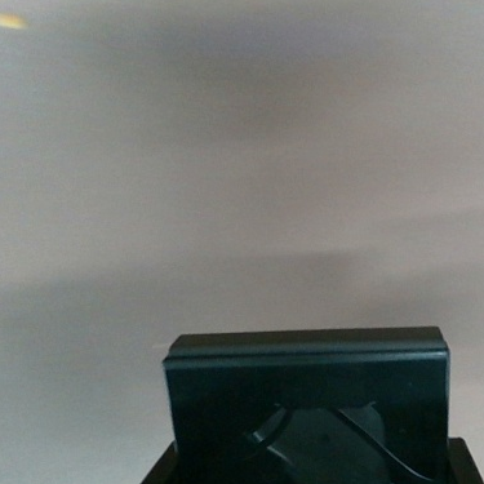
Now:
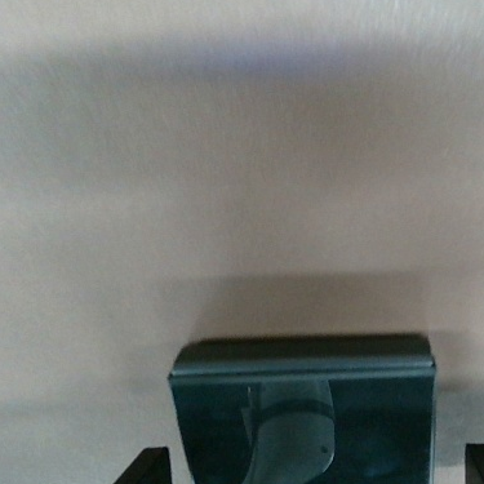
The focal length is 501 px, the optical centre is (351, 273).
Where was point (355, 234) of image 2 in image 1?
[462, 225]
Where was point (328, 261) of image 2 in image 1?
[443, 244]
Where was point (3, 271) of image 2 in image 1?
[220, 264]
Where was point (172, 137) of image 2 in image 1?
[341, 170]
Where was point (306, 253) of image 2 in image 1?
[428, 240]
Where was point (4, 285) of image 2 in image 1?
[221, 274]
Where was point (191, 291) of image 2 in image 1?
[348, 269]
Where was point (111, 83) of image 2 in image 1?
[303, 139]
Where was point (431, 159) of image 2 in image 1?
out of view
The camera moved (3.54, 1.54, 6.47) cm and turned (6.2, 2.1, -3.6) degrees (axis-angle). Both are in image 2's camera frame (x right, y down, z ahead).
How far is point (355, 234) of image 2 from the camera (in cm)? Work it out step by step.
Match in image 1: (462, 225)
Lens distortion: small
Without the rotation = (462, 225) rotated by (-6.2, -2.1, 3.6) degrees = (444, 286)
Shift in x = 444 − 355 = 89 px
Pixels from centre = 444 − 351 = 93 px
Depth = (focal length × move right − pixels from centre × move ahead) ÷ shift = (501 × 3.54 − 93 × 6.47) ÷ 89 = (1773.54 − 601.71) ÷ 89 = 1171.83 ÷ 89 = 13.2 cm
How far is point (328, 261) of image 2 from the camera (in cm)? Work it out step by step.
Match in image 1: (443, 244)
Lens distortion: small
Without the rotation = (443, 244) rotated by (-6.2, -2.1, 3.6) degrees = (424, 303)
Shift in x = 424 − 328 = 96 px
Pixels from centre = 424 − 351 = 73 px
Depth = (focal length × move right − pixels from centre × move ahead) ÷ shift = (501 × 3.54 − 73 × 6.47) ÷ 96 = (1773.54 − 472.31) ÷ 96 = 1301.23 ÷ 96 = 13.6 cm
